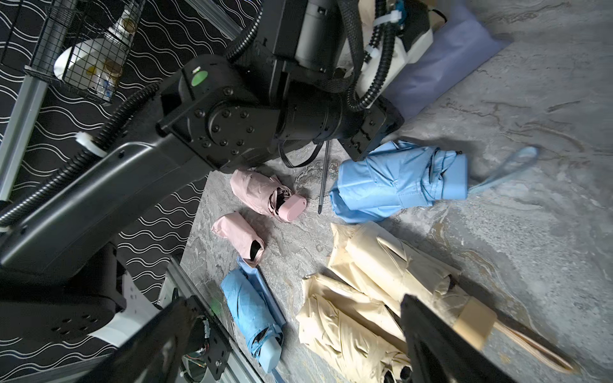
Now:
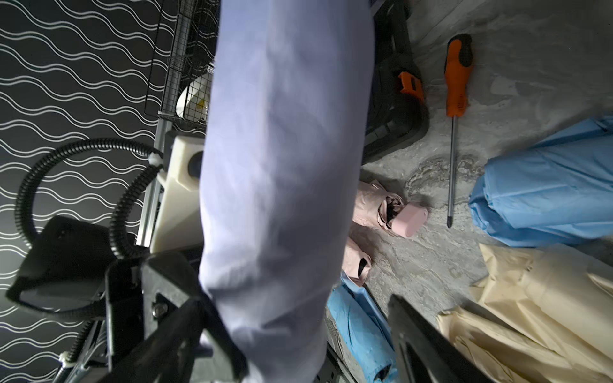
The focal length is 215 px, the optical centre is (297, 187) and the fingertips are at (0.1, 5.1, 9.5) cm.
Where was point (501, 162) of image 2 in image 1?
[347, 163]
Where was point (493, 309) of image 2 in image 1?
[336, 271]
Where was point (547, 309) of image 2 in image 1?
[358, 264]
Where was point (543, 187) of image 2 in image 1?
[362, 181]
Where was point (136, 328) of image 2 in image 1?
out of view
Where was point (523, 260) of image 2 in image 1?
[351, 233]
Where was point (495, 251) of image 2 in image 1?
[339, 227]
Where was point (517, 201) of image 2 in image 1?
[350, 190]
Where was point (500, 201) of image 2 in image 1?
[342, 190]
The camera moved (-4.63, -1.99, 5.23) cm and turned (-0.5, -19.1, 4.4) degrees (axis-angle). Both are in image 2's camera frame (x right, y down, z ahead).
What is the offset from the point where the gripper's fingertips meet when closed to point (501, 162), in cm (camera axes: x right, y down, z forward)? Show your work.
Same point in image 1: (347, 163)
Lens distortion: small
With the camera's turn undone = (347, 163) rotated by (0.5, 19.1, -4.4) degrees = (430, 150)
Parallax in x = 430 - 501 = -71 px
Pixels from centre = 430 - 297 = 133 px
Depth = (focal length × move right - pixels from centre × move ahead) / parallax = (215 × (-4.63) - 133 × 5.23) / (-71) = (-995.45 - 695.59) / (-71) = -1691.04 / (-71) = 23.8 cm
Right of the camera ≈ 22.7 cm
Down from the camera ≈ -2.6 cm
Offset = (right, down, depth) - fingertips = (22.7, -2.6, 23.8) - (0.1, 5.1, 9.5) = (22.6, -7.7, 14.3) cm
Between the fingers? no
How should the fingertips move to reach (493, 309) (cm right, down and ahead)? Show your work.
Same point in image 1: (336, 271)
Lens distortion: small
With the camera's turn undone = (336, 271) rotated by (0.5, 19.1, -4.4) degrees = (425, 273)
Parallax in x = 425 - 493 = -68 px
Pixels from centre = 425 - 297 = 128 px
Depth = (focal length × move right - pixels from centre × move ahead) / parallax = (215 × (-4.63) - 128 × 5.23) / (-68) = (-995.45 - 669.44) / (-68) = -1664.89 / (-68) = 24.5 cm
Right of the camera ≈ 22.5 cm
Down from the camera ≈ 13.1 cm
Offset = (right, down, depth) - fingertips = (22.5, 13.1, 24.5) - (0.1, 5.1, 9.5) = (22.4, 8.0, 15.0) cm
Between the fingers? no
